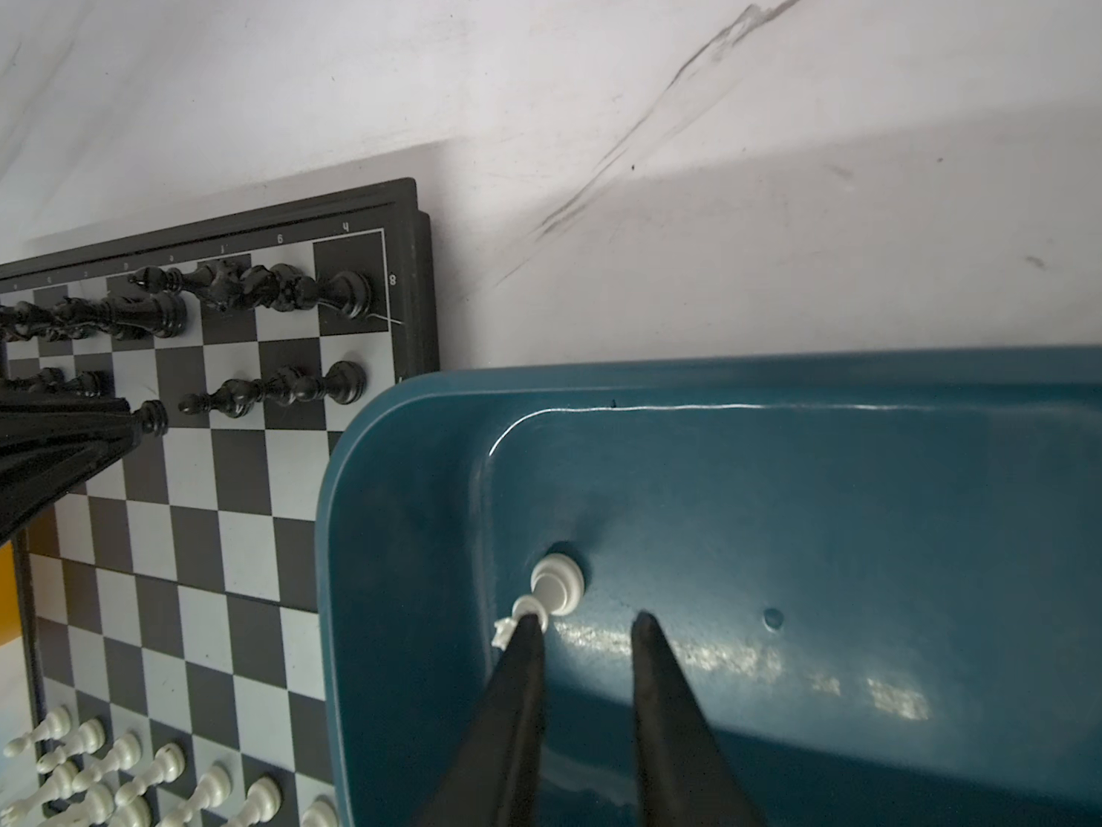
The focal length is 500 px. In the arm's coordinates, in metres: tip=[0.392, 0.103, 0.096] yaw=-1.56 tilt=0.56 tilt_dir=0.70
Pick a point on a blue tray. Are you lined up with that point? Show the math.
Blue tray: pixel (969, 568)
Spot straight below the gripper: (664, 506)
Offset right in the picture: about 0.086 m
Offset up in the picture: about -0.007 m
Picture right, in the arm's axes = (cos(yaw), sin(yaw)) = (cos(-1.56), sin(-1.56)) = (0.011, -1.000)
Picture up, in the arm's axes = (-sin(yaw), cos(yaw)) = (1.000, 0.011)
Move = offset right * picture right + offset up * picture up = 0.086 * (0.011, -1.000) + (-0.007) * (1.000, 0.011) = (-0.006, -0.086) m
Goal = tip + move = (0.392, 0.103) + (-0.006, -0.086) = (0.386, 0.017) m
Distance to move = sqrt((-0.006)^2 + (-0.086)^2) = 0.086 m
Lined up (within 0.02 m)? 0.086 >= 0.02, so no
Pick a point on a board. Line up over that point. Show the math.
Board: pixel (167, 559)
Spot straight below the gripper: (664, 506)
Offset right in the picture: about -0.244 m
Offset up in the picture: about -0.049 m
Picture right, in the arm's axes = (cos(yaw), sin(yaw)) = (cos(-1.56), sin(-1.56)) = (0.011, -1.000)
Picture up, in the arm's axes = (-sin(yaw), cos(yaw)) = (1.000, 0.011)
Move = offset right * picture right + offset up * picture up = -0.244 * (0.011, -1.000) + (-0.049) * (1.000, 0.011) = (-0.052, 0.243) m
Goal = tip + move = (0.392, 0.103) + (-0.052, 0.243) = (0.340, 0.346) m
Distance to move = sqrt((-0.052)^2 + 0.243^2) = 0.249 m
Lined up to begin with (within 0.02 m)? 0.249 >= 0.02, so no
